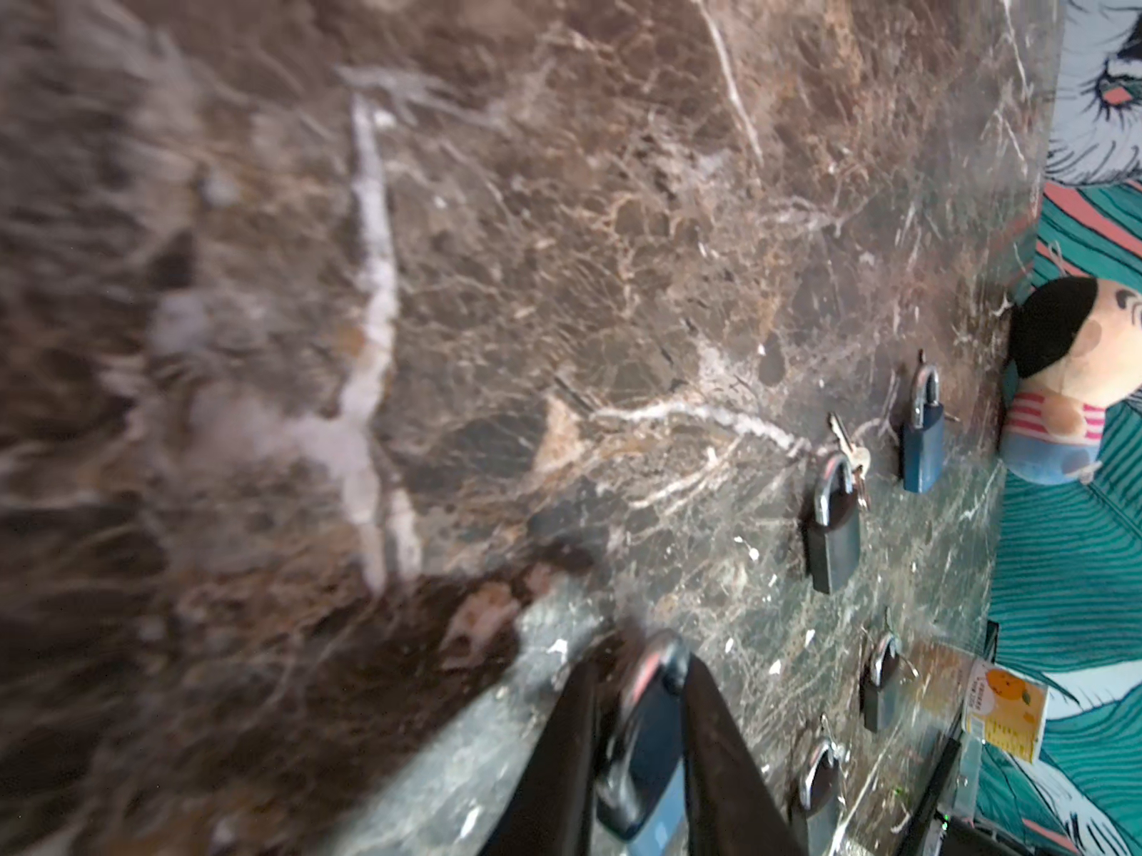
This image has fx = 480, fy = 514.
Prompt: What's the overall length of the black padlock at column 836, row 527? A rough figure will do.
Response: 5 cm

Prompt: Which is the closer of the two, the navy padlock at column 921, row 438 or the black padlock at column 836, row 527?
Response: The black padlock

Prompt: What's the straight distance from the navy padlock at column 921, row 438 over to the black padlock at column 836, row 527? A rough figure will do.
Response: 10 cm

